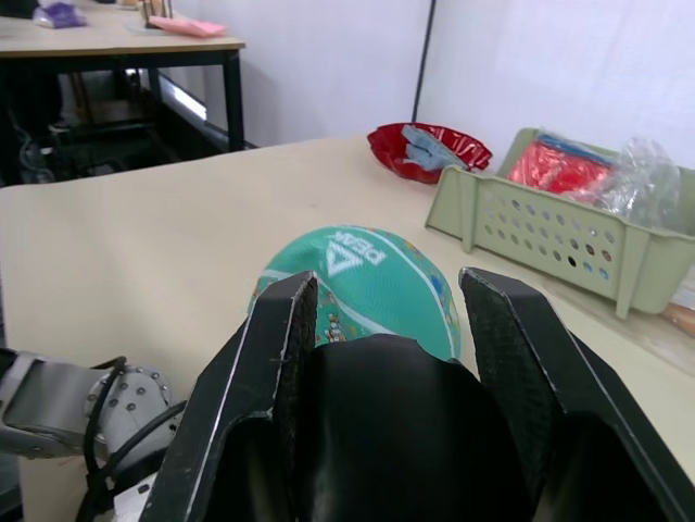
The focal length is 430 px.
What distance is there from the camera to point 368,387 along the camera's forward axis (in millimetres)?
73

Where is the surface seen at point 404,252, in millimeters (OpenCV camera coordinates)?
(40, -4, 304)

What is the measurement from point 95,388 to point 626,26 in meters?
0.848

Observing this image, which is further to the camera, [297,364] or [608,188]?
[608,188]

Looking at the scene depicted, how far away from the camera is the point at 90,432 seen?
0.268 m

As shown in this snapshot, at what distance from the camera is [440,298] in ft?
0.980

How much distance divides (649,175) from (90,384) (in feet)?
2.014

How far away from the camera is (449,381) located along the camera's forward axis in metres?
0.076

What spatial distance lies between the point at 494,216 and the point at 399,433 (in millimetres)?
518

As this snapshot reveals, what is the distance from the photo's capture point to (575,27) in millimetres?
718

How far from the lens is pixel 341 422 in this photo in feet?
0.225

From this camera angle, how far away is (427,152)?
2.604ft

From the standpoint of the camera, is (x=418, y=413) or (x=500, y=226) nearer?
(x=418, y=413)

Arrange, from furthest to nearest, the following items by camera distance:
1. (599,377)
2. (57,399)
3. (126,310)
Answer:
1. (126,310)
2. (57,399)
3. (599,377)

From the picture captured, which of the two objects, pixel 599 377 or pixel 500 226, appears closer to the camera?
pixel 599 377

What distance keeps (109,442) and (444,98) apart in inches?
36.78

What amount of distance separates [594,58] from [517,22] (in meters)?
0.172

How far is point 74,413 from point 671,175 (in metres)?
0.637

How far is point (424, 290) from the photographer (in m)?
0.290

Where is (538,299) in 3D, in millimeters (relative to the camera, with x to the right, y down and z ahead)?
(33, 7, 74)

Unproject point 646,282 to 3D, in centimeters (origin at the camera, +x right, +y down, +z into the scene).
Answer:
(32.6, 2.6, 45.8)

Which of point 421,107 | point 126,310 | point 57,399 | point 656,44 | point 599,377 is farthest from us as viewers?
point 421,107

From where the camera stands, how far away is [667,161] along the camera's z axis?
0.512 meters
